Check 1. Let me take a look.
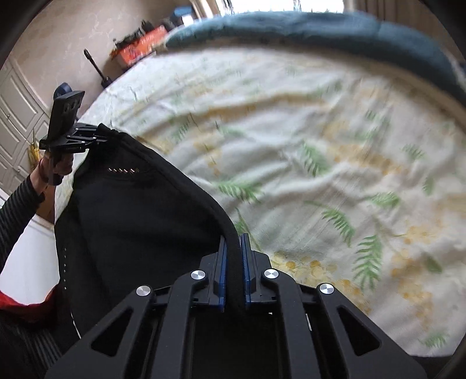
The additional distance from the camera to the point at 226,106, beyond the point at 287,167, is 0.076 m.
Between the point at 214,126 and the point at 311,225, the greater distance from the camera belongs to the point at 214,126.
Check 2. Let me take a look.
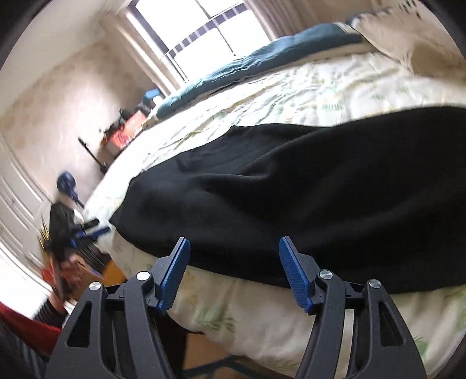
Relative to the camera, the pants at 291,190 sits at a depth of 0.152 m.
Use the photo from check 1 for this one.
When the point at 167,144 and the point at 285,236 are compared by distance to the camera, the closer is the point at 285,236.
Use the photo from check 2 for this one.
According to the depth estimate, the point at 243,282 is 0.138 m from the camera.
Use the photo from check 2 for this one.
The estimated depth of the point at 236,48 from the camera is 1.347 m.
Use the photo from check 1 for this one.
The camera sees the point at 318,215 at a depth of 0.149 m.
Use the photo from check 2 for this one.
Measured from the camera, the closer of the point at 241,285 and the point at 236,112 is the point at 241,285.
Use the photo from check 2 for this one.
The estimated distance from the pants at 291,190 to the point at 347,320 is 0.117 m.
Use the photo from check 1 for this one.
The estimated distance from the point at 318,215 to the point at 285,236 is 0.037 m.
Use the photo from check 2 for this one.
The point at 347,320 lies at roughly 0.080 m from the camera.
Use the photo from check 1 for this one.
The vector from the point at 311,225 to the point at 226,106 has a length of 0.214 m.
